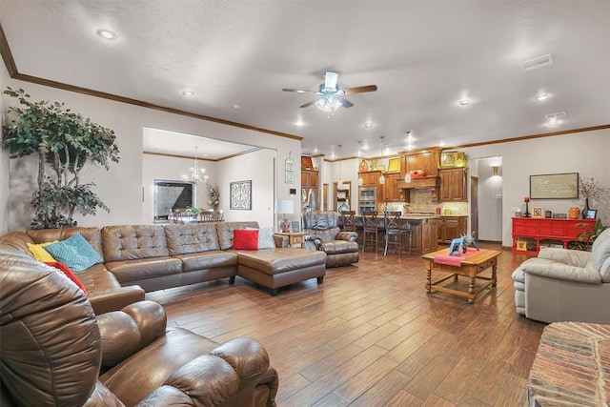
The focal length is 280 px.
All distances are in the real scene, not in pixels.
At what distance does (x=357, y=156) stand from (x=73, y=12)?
857 cm

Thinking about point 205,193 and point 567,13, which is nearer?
point 567,13

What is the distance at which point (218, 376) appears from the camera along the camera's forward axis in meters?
1.02

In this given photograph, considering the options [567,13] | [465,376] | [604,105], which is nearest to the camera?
[465,376]

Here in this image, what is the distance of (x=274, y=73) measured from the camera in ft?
11.6

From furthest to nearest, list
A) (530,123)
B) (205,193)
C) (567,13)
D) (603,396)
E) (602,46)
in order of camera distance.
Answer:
(205,193)
(530,123)
(602,46)
(567,13)
(603,396)

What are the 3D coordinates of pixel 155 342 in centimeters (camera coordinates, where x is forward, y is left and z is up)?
(153, 82, -77)

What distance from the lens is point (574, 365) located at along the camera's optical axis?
1240 mm

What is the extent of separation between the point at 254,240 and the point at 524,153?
7.05m

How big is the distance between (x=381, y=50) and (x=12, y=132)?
420 centimetres

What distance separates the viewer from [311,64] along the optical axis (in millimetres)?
3291

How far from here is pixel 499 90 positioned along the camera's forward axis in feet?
13.4

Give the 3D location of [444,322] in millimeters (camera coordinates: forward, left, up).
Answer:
(2850, -1440, -1228)

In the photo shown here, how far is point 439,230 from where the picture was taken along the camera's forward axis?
27.2 feet

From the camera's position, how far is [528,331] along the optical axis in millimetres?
2650

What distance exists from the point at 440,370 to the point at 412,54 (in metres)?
3.09

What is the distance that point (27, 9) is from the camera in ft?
7.93

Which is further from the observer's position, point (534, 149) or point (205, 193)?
point (205, 193)

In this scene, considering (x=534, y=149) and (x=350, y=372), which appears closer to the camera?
(x=350, y=372)

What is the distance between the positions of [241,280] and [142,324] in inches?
116

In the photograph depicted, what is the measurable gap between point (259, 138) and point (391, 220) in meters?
3.63

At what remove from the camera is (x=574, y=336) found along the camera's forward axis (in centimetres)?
146

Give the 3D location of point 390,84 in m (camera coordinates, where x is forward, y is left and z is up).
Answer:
(3.87, -1.19, 1.67)
